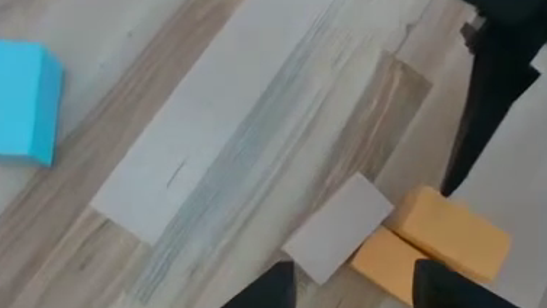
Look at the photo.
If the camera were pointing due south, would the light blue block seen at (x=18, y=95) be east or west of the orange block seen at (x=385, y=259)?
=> East.
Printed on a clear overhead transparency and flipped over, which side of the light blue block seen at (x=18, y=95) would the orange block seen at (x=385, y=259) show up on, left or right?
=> Left.
